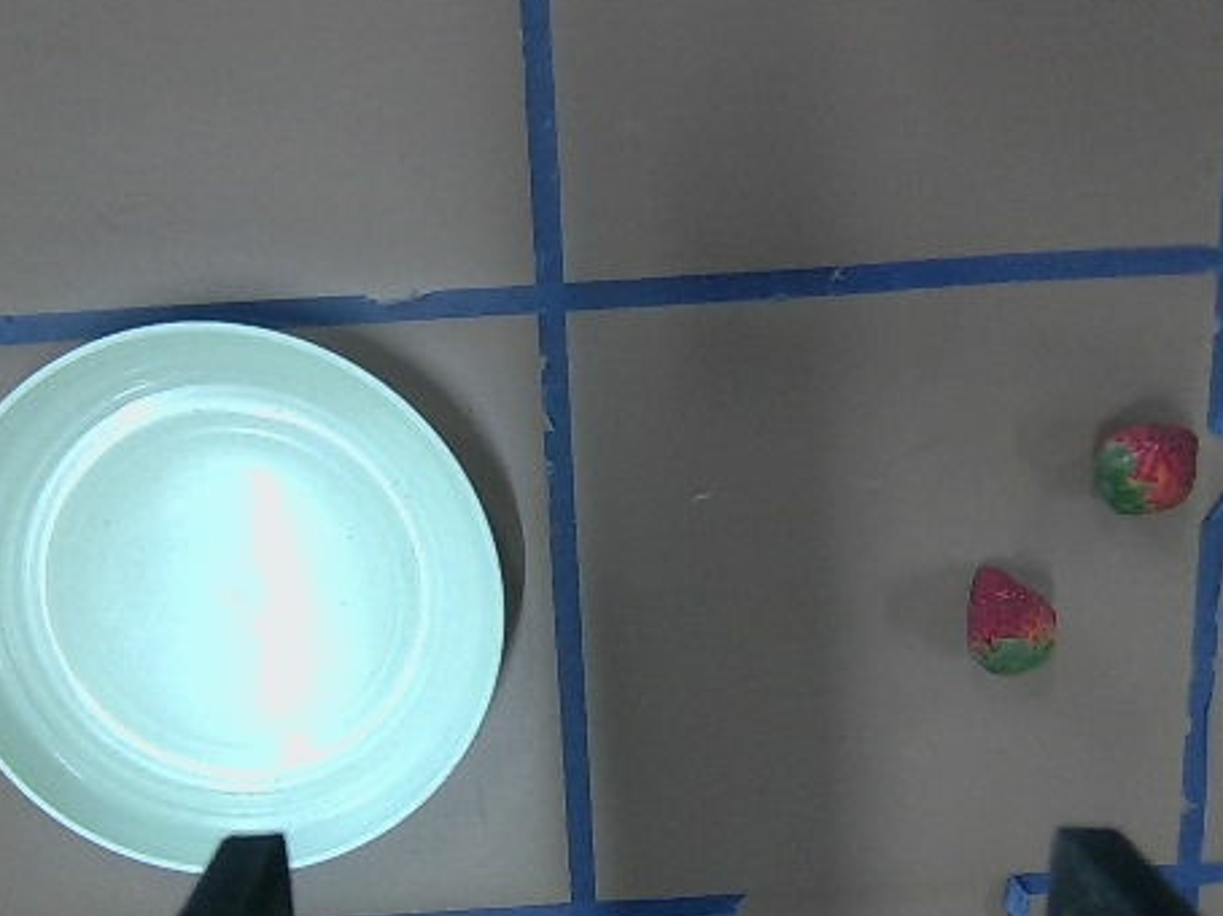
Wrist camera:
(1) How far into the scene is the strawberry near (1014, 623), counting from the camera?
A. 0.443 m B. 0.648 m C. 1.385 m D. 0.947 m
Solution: A
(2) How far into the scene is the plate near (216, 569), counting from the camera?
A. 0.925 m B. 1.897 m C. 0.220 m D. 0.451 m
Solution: D
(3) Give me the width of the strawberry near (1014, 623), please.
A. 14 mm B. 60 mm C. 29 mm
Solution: C
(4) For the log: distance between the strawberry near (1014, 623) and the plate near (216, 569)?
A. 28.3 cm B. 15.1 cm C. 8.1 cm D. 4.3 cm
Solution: A
